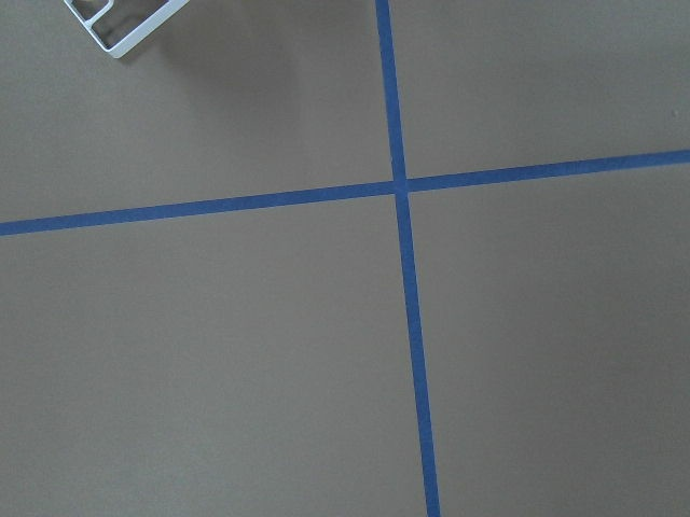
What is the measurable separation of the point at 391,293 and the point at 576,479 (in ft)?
0.64

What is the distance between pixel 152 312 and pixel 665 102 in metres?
0.41

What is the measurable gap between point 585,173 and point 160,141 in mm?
317

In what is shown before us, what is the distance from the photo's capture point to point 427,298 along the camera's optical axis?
37.4 centimetres

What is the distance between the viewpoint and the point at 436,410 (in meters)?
0.38

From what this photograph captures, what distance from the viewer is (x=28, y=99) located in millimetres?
381

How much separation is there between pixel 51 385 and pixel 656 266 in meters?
0.47

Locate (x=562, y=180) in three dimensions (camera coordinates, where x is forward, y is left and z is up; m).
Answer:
(0.368, -0.159, 0.060)

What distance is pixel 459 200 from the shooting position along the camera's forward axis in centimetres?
37.1

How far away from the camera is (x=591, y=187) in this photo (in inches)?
14.47

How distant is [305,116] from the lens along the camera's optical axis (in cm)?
37.4

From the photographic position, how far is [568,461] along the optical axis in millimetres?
373

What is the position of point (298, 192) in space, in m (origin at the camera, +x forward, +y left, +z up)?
(0.376, 0.036, 0.052)

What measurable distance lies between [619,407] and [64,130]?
466mm

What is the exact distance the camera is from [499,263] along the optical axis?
371 mm

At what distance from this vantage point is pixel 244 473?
1.255ft

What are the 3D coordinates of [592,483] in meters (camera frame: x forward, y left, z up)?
(0.373, -0.184, -0.166)

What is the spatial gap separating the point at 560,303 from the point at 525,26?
20.5 cm
